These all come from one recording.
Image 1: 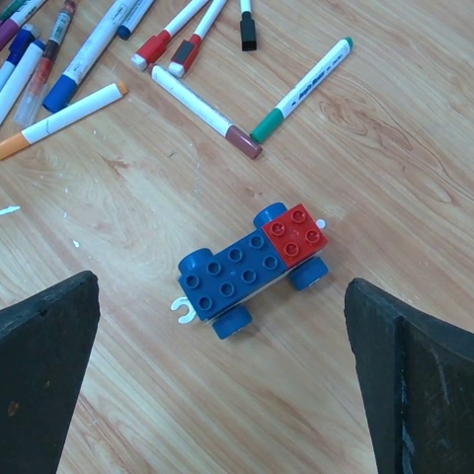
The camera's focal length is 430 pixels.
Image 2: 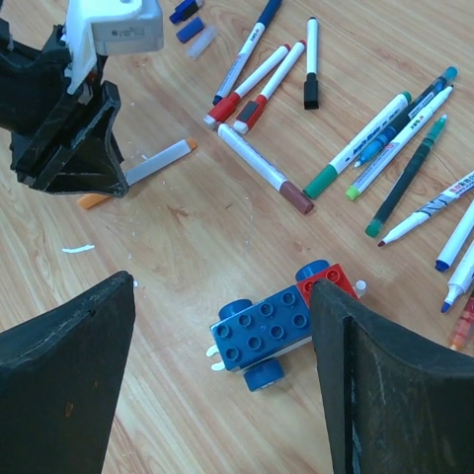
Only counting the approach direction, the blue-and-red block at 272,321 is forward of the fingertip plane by 5.0 centimetres.
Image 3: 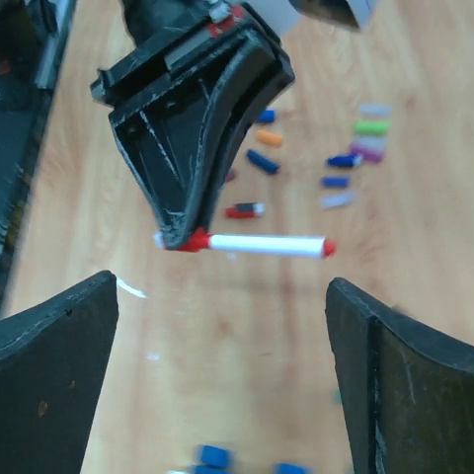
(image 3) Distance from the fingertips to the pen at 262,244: 7.2 centimetres.
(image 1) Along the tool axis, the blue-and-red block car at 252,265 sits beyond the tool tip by 7.6 centimetres.
